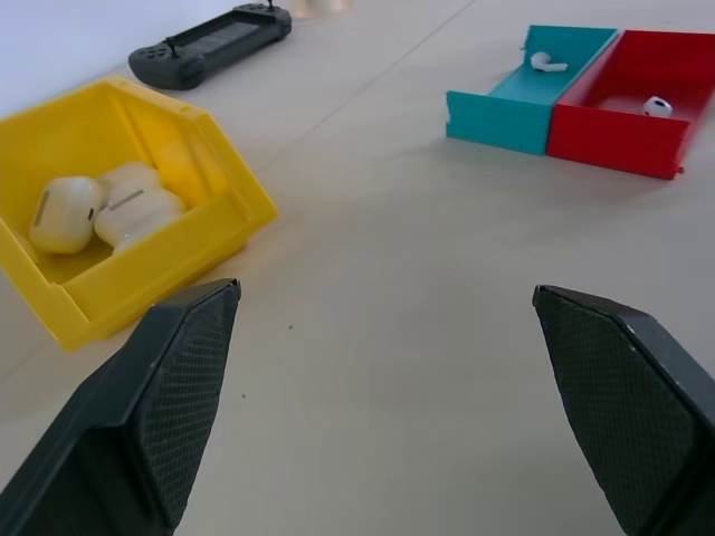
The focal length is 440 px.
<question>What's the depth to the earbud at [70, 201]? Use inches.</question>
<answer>The earbud at [70, 201] sits about 11.4in away.</answer>
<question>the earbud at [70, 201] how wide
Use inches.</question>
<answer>Roughly 1.4in.</answer>
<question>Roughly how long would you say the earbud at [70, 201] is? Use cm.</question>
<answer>Maybe 5.4cm.</answer>
